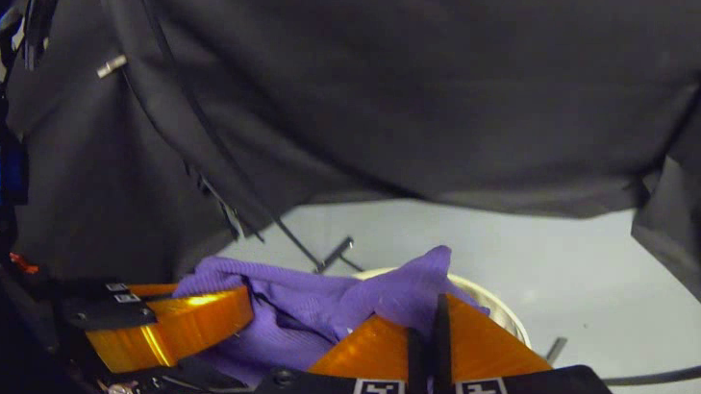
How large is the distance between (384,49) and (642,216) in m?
1.046

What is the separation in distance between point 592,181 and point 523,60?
22.59 inches

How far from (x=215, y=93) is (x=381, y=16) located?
582 mm

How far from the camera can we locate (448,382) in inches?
2.98

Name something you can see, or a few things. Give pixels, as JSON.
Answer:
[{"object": "purple cloth", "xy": [328, 311]}]

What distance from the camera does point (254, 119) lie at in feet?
3.135

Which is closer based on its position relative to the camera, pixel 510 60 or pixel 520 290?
pixel 510 60

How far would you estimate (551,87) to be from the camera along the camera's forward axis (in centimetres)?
54.8

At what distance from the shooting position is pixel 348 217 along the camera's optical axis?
48.56 inches

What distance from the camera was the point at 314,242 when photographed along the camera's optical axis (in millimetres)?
1228

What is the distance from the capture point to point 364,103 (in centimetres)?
75.5

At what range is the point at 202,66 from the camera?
768mm

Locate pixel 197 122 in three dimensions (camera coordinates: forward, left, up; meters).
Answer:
(0.948, 0.546, 0.262)

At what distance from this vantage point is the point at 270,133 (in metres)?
0.999

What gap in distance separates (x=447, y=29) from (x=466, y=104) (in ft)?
0.735

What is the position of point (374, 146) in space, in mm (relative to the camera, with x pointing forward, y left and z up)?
(887, -69, 167)

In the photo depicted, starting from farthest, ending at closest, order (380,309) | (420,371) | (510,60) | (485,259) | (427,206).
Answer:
1. (427,206)
2. (485,259)
3. (510,60)
4. (380,309)
5. (420,371)

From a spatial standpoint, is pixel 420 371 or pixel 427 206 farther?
pixel 427 206
